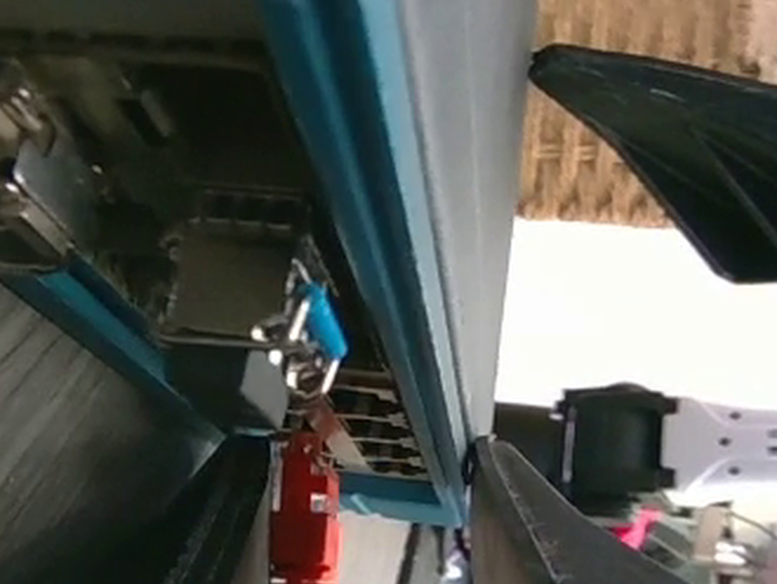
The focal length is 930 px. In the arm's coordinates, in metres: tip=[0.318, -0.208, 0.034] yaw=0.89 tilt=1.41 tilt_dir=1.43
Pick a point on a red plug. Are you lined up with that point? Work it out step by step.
Red plug: at (304, 512)
Going straight down, the gripper lands at: (363, 451)
Gap right in the picture ≈ -0.017 m
Gap up in the picture ≈ -0.002 m
Picture right, in the arm's axes = (cos(yaw), sin(yaw)) = (cos(0.89), sin(0.89)) = (0.629, 0.777)
Picture up, in the arm's axes = (-sin(yaw), cos(yaw)) = (-0.777, 0.629)
Move = gap right * picture right + gap up * picture up = -0.017 * (0.629, 0.777) + (-0.002) * (-0.777, 0.629) = (-0.009, -0.014) m
New position = tip + move = (0.318, -0.208) + (-0.009, -0.014) = (0.309, -0.222) m
Distance to move = sqrt((-0.009)^2 + (-0.014)^2) = 0.017 m
Lined up (within 0.02 m)? 0.017 < 0.02, so yes
